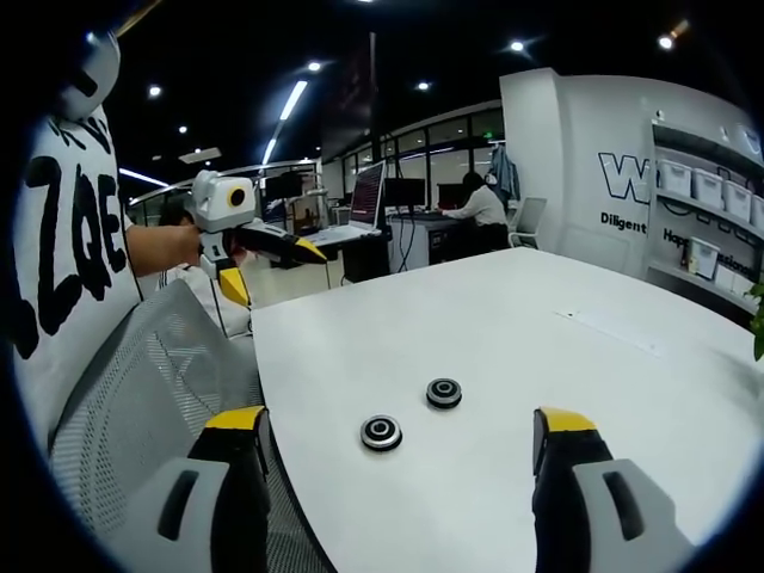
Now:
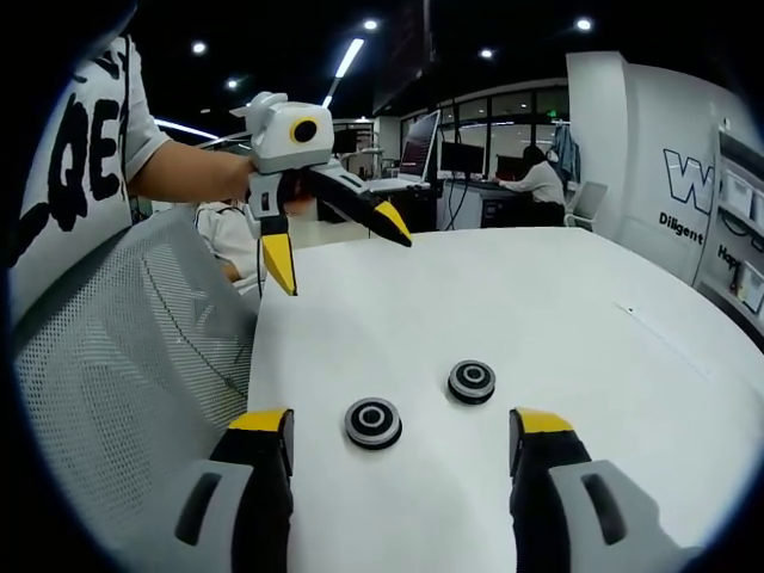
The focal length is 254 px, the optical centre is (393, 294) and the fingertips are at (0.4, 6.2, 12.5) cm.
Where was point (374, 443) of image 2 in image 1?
[383, 445]
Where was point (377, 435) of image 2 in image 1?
[385, 439]
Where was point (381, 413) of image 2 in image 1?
[386, 425]
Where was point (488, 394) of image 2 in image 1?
[457, 399]
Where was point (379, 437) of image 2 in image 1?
[386, 441]
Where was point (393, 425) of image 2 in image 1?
[396, 432]
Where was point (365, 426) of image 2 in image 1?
[376, 435]
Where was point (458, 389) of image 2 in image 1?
[435, 399]
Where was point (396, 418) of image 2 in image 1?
[397, 426]
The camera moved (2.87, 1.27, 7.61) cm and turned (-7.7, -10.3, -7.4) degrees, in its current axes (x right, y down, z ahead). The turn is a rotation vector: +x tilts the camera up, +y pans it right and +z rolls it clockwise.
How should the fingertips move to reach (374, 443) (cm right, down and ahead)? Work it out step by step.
Same point in image 1: (383, 445)
Lens distortion: too large to triangulate
Estimated depth ~ 15.6 cm
Right of the camera ~ -1.3 cm
Down from the camera ~ 10.4 cm
From the fingertips = (right, down, depth) - fingertips = (-1.3, 10.4, 15.6) - (0.4, 6.2, 12.5) = (-1.7, 4.2, 3.1) cm
Between the fingers? no
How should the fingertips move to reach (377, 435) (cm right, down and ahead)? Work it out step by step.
Same point in image 1: (385, 439)
Lens distortion: significant, but it mostly cancels in the depth
With the camera's turn undone = (385, 439) rotated by (7.7, 10.3, 7.4) degrees = (414, 398)
Disparity in x = 414 - 377 = 37 px
Pixels from centre = 414 - 393 = 21 px
Depth = (focal length * move right - pixels from centre * move ahead) / disparity = (254 * 2.87 - 21 * 7.61) / 37 = (728.98 - 159.81) / 37 = 569.17 / 37 = 15.4 cm
Right of the camera ~ -1.1 cm
Down from the camera ~ 9.5 cm
From the fingertips = (right, down, depth) - fingertips = (-1.1, 9.5, 15.4) - (0.4, 6.2, 12.5) = (-1.5, 3.3, 2.9) cm
Between the fingers? no
